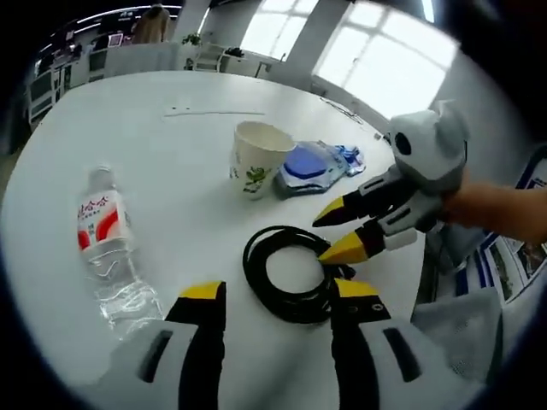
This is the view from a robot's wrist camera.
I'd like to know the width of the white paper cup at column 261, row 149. 5.6 centimeters
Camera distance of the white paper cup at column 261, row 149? 16.8 centimeters
